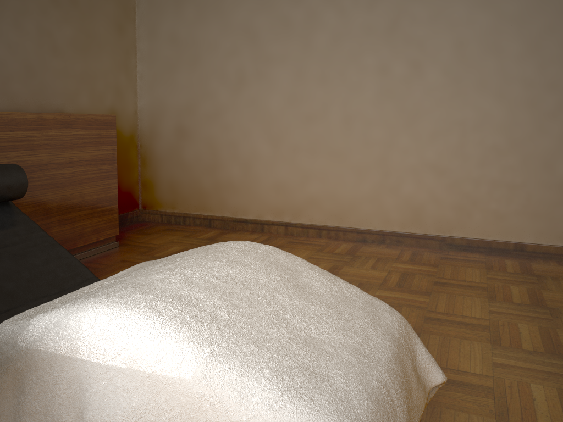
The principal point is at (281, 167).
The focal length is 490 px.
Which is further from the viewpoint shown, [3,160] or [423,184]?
[423,184]

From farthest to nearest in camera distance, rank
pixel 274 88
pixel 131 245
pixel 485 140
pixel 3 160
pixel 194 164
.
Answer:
pixel 194 164, pixel 274 88, pixel 131 245, pixel 485 140, pixel 3 160

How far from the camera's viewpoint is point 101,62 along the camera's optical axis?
369cm

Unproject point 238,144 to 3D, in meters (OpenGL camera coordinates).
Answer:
(-0.33, 0.18, -3.79)

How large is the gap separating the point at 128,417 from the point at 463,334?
1.54 metres

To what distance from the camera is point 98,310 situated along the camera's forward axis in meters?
0.91

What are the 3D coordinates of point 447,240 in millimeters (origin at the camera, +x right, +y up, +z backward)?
(1115, -496, -3267)

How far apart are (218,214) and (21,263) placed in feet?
7.96

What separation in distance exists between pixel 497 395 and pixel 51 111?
9.98ft

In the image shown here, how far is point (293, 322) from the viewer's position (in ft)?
3.30

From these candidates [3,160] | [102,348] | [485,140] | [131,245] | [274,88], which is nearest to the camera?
[102,348]

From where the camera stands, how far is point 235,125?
3.79 metres

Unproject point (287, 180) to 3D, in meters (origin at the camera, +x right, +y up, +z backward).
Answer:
(0.04, -0.10, -3.67)

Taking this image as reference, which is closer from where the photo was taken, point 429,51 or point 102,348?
point 102,348

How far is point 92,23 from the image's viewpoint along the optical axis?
359 centimetres

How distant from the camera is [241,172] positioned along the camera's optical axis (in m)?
3.80

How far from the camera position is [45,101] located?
10.6ft

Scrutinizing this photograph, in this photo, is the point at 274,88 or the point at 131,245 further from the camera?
the point at 274,88

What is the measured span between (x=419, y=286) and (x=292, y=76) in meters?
1.78

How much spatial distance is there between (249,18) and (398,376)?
311 cm

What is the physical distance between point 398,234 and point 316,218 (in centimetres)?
61

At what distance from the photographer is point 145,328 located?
861mm

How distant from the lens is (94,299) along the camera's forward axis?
3.16 ft
